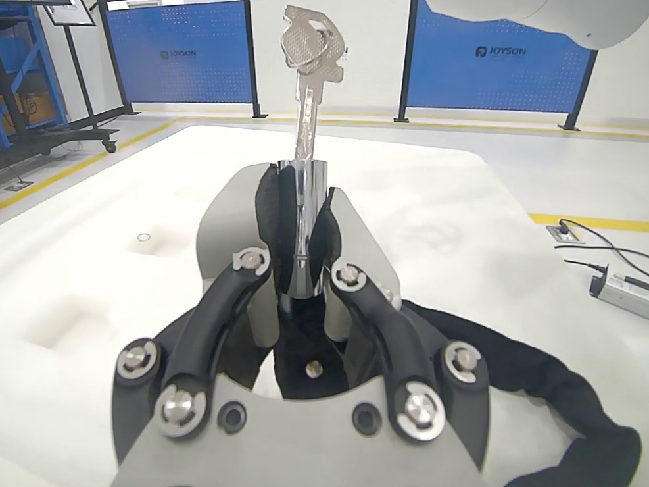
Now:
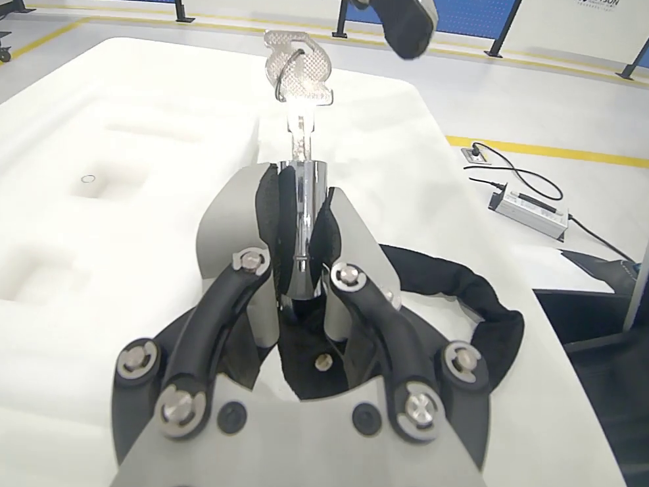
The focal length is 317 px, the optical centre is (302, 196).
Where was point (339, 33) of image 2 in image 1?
[400, 118]
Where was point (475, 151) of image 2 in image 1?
[563, 229]
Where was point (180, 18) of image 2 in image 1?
[256, 115]
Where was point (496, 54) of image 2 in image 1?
[572, 127]
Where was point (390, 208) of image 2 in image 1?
[458, 280]
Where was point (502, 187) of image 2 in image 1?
[603, 269]
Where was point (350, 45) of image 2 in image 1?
[412, 128]
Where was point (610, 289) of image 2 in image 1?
out of view
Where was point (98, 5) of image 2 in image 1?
[190, 107]
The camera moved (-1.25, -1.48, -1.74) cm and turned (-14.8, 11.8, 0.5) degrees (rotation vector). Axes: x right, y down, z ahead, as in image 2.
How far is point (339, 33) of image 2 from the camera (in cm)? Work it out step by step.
Same point in image 1: (400, 118)
Lens distortion: small
With the camera's turn undone = (400, 118) rotated by (14.8, -11.8, -0.5) degrees = (337, 28)
Disparity in y = 28 - 33 = -5 px, too small to triangulate
Depth by eye ~ 276.6 cm
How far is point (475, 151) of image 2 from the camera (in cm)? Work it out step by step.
Same point in image 1: (563, 229)
Lens distortion: too large to triangulate
Depth by eye ~ 164.4 cm
